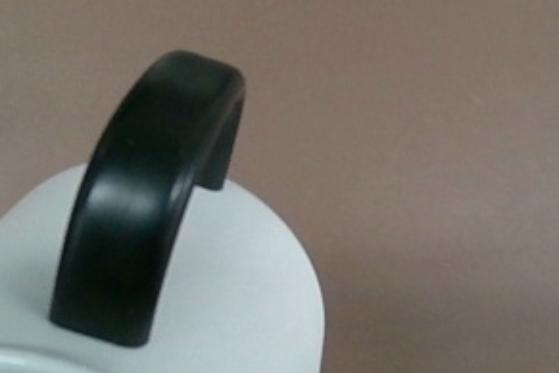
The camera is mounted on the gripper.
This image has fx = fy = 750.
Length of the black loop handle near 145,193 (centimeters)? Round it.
5 centimeters
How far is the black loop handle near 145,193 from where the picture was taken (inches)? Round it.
4 inches
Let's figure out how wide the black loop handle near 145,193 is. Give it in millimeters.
16 millimeters
